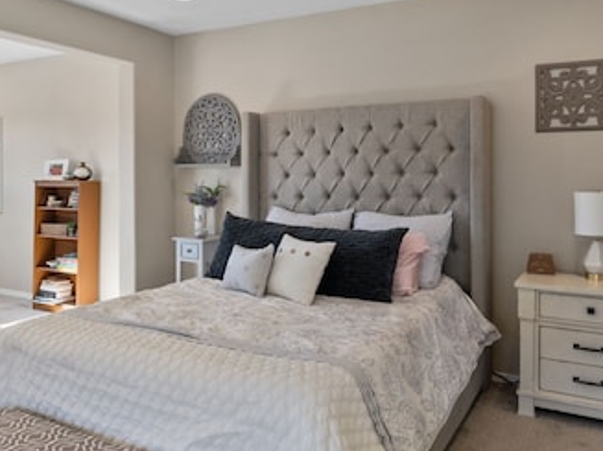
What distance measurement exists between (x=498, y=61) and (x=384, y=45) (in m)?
0.78

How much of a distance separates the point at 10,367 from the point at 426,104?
261 cm

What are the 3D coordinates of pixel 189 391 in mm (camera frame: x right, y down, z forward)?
(-356, 524, 1703)

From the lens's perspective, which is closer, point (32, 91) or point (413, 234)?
point (413, 234)

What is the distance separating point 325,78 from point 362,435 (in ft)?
9.04

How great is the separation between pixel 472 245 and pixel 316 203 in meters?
1.11

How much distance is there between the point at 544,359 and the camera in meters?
2.78

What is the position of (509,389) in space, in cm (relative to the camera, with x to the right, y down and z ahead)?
(126, 98, 316)

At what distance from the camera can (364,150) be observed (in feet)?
11.4

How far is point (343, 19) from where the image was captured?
3.65 meters

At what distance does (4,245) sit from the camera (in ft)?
19.3

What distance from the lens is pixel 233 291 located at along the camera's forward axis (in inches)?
111

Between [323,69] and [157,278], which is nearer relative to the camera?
[323,69]

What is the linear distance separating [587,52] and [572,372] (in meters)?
1.80

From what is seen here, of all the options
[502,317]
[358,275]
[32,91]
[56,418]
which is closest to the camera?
[56,418]

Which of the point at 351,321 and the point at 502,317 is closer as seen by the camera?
the point at 351,321

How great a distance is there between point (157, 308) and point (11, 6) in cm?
225

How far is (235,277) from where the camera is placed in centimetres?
282

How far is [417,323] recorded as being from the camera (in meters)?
2.31

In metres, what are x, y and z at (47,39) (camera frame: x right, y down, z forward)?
(-1.71, -1.26, 3.48)

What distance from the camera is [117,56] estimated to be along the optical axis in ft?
13.0

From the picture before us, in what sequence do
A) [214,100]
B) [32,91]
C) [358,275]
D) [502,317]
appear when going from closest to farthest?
1. [358,275]
2. [502,317]
3. [214,100]
4. [32,91]

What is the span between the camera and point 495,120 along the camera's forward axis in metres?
3.20
